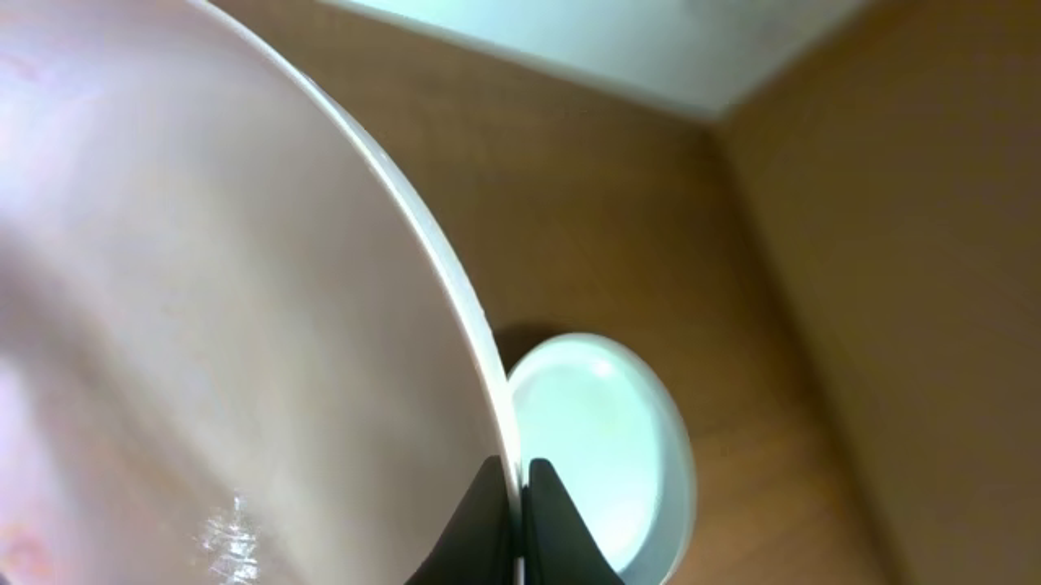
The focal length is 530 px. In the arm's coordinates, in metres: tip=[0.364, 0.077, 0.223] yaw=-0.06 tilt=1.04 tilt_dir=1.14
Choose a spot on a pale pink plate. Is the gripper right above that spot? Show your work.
Pale pink plate: pixel (213, 309)
Where the gripper would land: (458, 497)
Error right in the image ≈ -0.054 m
Error up in the image ≈ 0.037 m
Image right, in the arm's axes = (cos(yaw), sin(yaw)) = (cos(-0.06), sin(-0.06)) = (0.998, -0.060)
Image up, in the arm's axes = (-sin(yaw), cos(yaw)) = (0.060, 0.998)
Move = error right × image right + error up × image up = -0.054 × (0.998, -0.060) + 0.037 × (0.060, 0.998) = (-0.052, 0.040) m
Target = tip + move = (0.364, 0.077) + (-0.052, 0.040) = (0.312, 0.117) m
Distance to move = √((-0.052)² + 0.040²) = 0.066 m
Lined up (within 0.02 m)? 0.066 ≥ 0.02, so no
